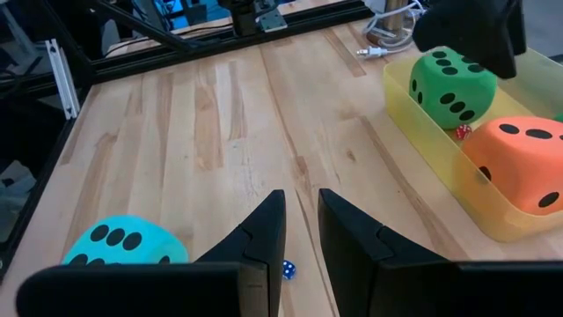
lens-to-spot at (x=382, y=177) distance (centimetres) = 35
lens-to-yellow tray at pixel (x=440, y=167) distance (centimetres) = 33
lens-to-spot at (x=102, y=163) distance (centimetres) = 44
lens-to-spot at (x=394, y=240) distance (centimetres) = 7
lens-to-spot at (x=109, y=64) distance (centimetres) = 63
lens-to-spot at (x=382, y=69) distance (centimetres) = 50
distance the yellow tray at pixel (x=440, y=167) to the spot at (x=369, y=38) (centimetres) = 34
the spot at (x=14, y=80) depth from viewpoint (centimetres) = 64
